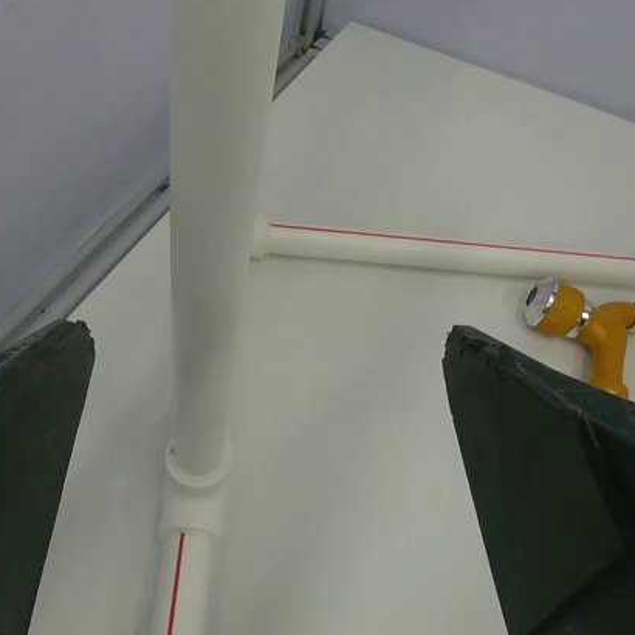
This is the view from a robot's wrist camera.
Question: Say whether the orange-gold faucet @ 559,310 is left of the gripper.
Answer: no

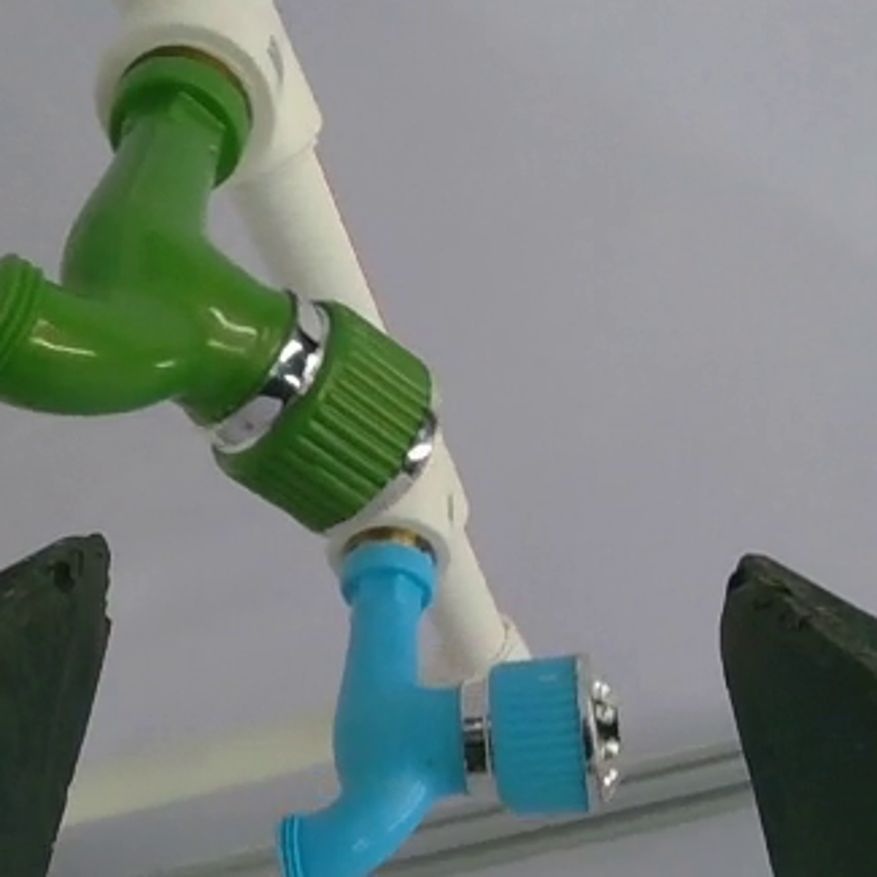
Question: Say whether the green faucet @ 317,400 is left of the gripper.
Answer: yes

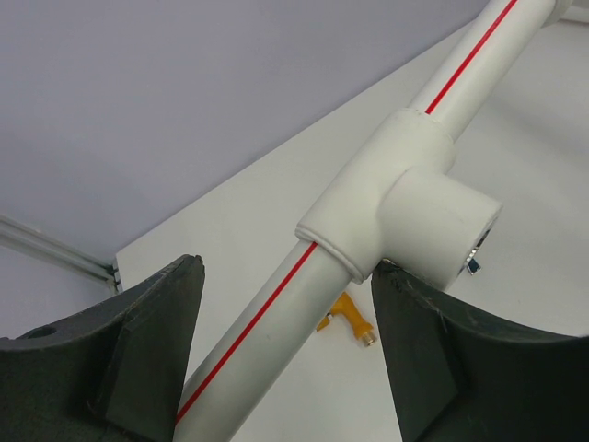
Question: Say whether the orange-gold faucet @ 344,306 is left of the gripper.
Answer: no

